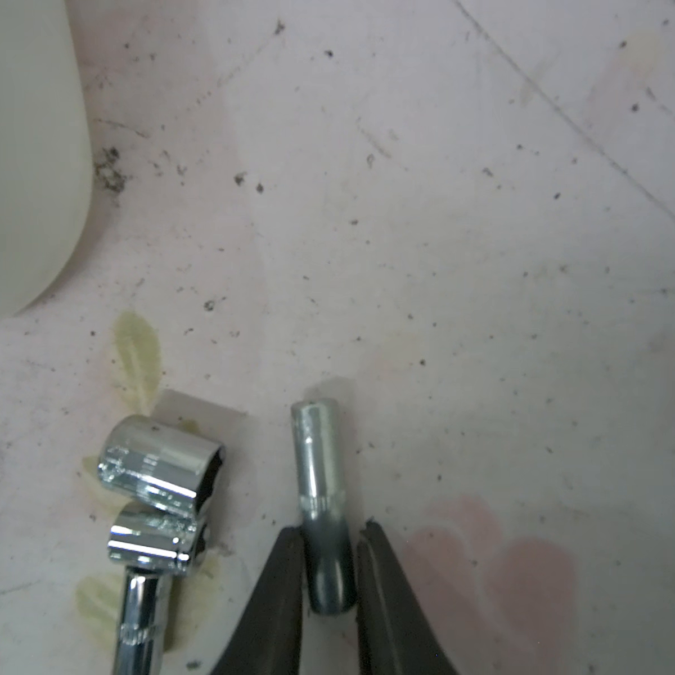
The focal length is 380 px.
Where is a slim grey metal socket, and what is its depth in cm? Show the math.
Pixel: (319, 462)
Edges: (299, 509), (345, 504)
Span in the image = sqrt((345 - 299)^2 + (509 - 504)^2) = 46 px
Real span: about 1.1 cm
Depth = focal length * real span / span in the image = 380 * 1.1 / 46 = 9.1 cm
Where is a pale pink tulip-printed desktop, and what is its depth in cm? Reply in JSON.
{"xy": [549, 233], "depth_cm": 10.0}
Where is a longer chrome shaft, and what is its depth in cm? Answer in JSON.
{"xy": [140, 625], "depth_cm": 9.2}
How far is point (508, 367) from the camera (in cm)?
9.8
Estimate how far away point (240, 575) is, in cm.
10.0
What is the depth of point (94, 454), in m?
0.105
